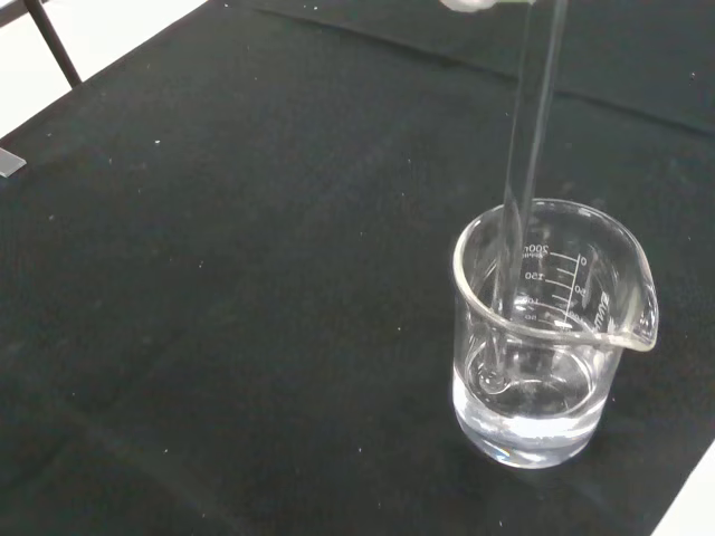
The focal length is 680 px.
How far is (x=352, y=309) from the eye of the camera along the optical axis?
36.2 cm

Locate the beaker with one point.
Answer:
(547, 335)

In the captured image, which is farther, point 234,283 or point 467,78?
point 467,78

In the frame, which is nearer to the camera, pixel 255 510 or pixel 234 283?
pixel 255 510

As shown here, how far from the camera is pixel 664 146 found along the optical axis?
1.410 ft

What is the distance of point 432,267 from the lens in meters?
0.38

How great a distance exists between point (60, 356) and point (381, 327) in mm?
167

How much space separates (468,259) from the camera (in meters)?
0.26

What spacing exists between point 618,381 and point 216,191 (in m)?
0.26

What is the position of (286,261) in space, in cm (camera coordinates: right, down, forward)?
(-4.2, -0.4, 38.9)

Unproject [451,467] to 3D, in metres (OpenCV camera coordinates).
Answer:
(0.040, 0.087, 0.300)

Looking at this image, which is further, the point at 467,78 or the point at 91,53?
the point at 91,53

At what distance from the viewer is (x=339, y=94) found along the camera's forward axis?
49.4 centimetres

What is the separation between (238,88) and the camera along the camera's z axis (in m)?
0.51

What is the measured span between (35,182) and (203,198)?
0.12 metres

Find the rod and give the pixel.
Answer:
(525, 166)

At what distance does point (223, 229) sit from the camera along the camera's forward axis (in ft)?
1.35

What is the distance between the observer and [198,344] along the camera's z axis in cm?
35.5

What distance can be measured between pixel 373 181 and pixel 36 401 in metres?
0.23
